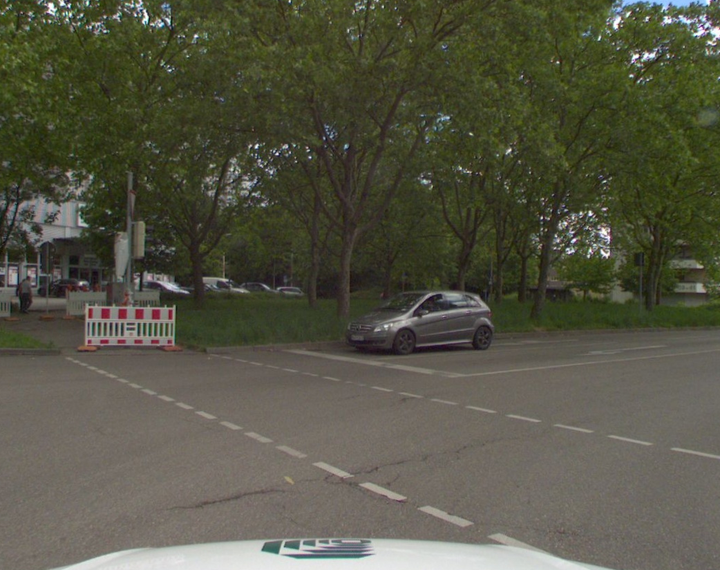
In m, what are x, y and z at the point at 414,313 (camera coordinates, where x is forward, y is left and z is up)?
(16.77, -1.28, -0.67)

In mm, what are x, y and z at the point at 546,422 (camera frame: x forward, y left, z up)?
(8124, -2157, -1592)

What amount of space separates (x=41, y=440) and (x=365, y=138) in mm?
12433

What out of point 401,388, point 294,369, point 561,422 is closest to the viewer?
point 561,422

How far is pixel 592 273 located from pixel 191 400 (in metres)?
65.5

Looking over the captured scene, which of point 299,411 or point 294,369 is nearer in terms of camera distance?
point 299,411

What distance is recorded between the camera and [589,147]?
25.1 meters

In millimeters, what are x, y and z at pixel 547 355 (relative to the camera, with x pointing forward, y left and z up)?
(16429, -4395, -1658)

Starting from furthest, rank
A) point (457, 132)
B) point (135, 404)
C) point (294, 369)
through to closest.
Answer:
1. point (457, 132)
2. point (294, 369)
3. point (135, 404)

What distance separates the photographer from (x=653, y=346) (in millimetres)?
19743

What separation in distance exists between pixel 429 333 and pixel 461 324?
1.22 meters

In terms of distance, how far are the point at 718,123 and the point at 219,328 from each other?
62.5 feet

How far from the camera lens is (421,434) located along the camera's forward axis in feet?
24.0

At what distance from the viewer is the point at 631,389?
36.1ft

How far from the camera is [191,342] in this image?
55.1ft

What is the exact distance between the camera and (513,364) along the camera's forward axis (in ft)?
46.4

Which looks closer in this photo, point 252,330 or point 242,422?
point 242,422

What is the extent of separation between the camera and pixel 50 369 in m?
12.1

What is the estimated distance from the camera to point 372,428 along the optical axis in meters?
7.52

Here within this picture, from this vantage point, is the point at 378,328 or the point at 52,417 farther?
the point at 378,328

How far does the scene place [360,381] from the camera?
1130 cm

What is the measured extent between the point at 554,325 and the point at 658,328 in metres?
6.29

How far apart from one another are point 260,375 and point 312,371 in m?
1.37
